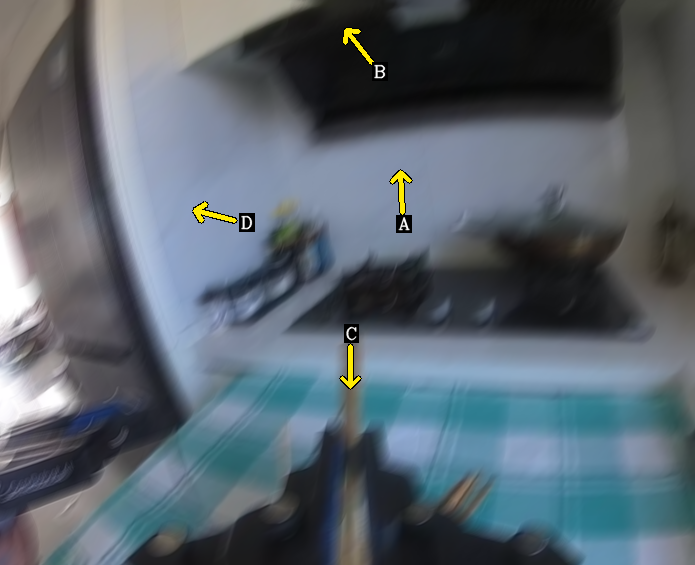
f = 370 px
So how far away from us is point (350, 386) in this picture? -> 5.2 inches.
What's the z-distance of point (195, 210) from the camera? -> 34.5 inches.
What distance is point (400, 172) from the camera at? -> 42.2 inches.
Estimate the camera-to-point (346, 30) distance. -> 28.7 inches.
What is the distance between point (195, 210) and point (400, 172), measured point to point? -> 23.4 inches.
